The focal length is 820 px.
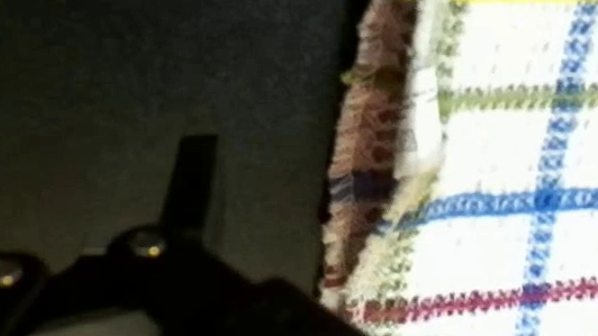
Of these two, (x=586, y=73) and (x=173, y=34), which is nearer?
(x=173, y=34)

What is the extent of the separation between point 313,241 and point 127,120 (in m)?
0.058

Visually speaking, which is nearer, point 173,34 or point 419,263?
point 173,34

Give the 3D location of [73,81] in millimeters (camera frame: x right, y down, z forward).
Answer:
(-51, -20, 185)

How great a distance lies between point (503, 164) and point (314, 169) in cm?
5.0

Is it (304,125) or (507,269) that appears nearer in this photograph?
(304,125)

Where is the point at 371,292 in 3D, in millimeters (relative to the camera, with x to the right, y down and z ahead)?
(18, 31, 214)

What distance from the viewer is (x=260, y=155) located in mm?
203

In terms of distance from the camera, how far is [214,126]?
198mm

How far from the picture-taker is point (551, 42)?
0.208 m

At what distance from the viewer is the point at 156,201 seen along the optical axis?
200 mm

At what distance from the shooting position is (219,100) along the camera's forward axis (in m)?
0.196

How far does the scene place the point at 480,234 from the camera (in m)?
0.221

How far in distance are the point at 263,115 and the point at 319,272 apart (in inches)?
1.83

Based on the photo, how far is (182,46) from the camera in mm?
189

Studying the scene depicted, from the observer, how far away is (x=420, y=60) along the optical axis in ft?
0.630

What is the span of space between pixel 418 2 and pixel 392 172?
0.147ft

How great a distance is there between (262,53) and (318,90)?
0.057ft

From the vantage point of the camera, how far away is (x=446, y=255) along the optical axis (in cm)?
22.0

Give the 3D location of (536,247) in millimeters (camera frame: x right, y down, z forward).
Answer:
(65, 21, 229)
